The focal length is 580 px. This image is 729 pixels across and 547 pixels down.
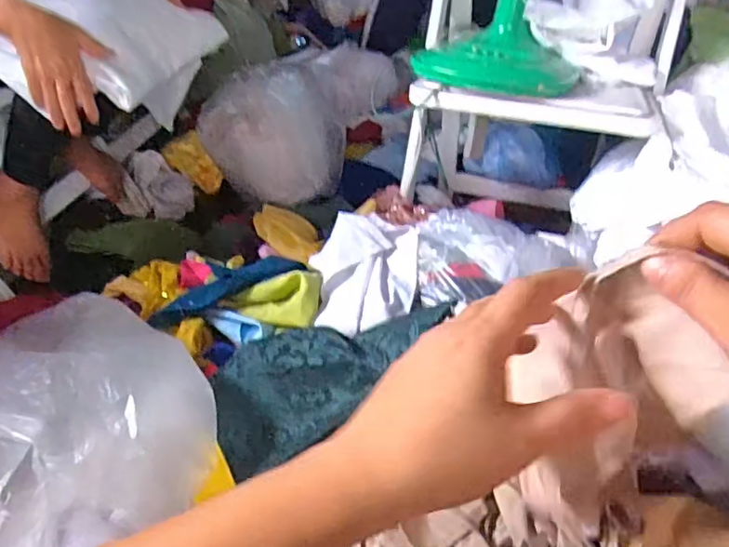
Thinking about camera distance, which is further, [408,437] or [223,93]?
[223,93]

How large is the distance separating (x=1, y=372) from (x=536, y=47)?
944 millimetres

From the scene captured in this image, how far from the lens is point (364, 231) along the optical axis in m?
0.97

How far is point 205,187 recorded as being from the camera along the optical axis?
5.054 ft

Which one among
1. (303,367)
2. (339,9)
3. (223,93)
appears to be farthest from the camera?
(339,9)

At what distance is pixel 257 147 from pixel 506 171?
1.981ft

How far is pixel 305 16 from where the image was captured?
2174 millimetres

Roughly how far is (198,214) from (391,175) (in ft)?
1.67

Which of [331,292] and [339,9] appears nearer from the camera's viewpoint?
[331,292]

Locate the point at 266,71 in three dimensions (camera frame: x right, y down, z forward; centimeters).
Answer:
(-23.8, -49.2, 139.9)

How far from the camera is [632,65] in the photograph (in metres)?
1.02

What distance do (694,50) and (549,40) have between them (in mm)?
296

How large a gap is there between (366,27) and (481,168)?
2.604 ft

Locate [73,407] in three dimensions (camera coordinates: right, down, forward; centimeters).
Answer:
(-29.0, 13.4, 57.5)

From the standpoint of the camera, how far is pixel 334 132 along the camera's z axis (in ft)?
4.28

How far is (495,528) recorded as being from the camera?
58.1 centimetres

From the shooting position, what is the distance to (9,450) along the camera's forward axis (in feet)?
1.77

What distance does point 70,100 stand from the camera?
86.0 centimetres

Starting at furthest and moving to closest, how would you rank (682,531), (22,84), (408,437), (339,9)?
(339,9) > (22,84) > (682,531) > (408,437)

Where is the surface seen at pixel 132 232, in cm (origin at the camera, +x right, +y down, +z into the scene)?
(-56.2, -10.0, 139.5)

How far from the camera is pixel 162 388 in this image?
2.078ft

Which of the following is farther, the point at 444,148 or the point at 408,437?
the point at 444,148

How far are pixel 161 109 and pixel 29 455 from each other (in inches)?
26.89
